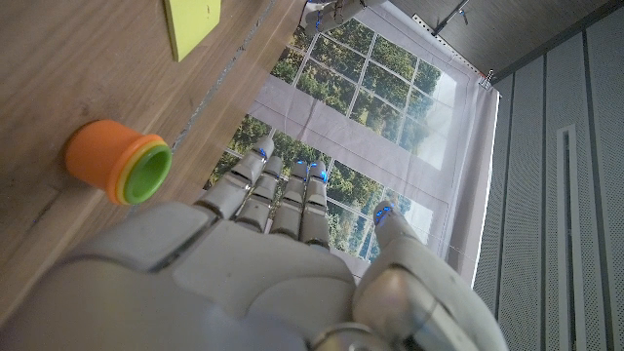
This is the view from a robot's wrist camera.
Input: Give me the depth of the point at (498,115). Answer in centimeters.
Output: 179.3 centimeters
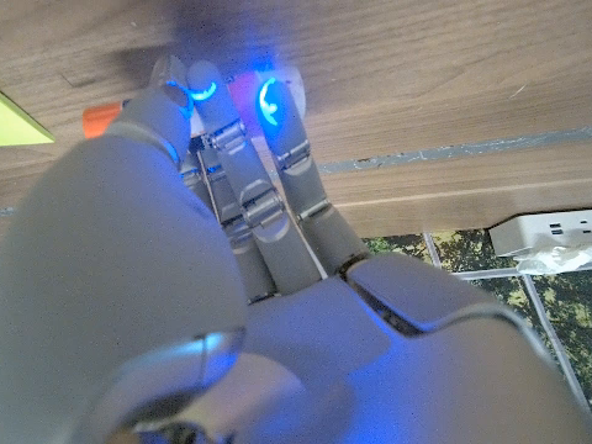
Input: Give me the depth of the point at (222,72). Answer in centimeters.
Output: 15.1 centimeters
